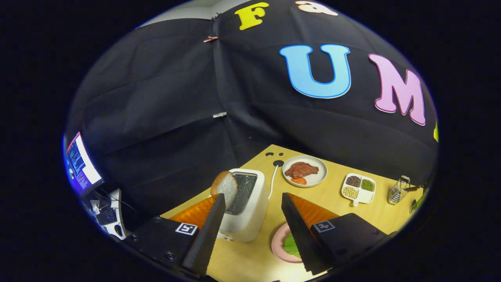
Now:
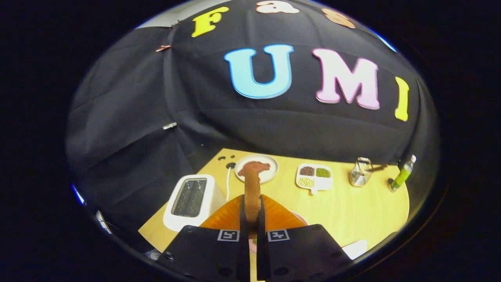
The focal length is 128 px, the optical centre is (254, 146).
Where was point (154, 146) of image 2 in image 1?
[200, 133]
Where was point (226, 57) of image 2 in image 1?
[282, 52]
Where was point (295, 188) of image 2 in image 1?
[338, 197]
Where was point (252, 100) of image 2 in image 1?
[309, 99]
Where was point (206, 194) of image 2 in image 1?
[254, 192]
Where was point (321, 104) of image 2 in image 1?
[379, 112]
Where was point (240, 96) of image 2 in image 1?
[297, 94]
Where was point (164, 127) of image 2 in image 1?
[214, 116]
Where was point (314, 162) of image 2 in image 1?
[362, 173]
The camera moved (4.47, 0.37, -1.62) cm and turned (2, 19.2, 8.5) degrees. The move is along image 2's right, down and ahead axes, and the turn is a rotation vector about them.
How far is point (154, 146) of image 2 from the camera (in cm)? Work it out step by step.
Match in image 1: (200, 133)
Lens distortion: too large to triangulate
Depth ~ 64.8 cm
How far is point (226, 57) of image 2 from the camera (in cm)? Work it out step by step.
Match in image 1: (282, 52)
Lens distortion: too large to triangulate
Depth ~ 47.5 cm
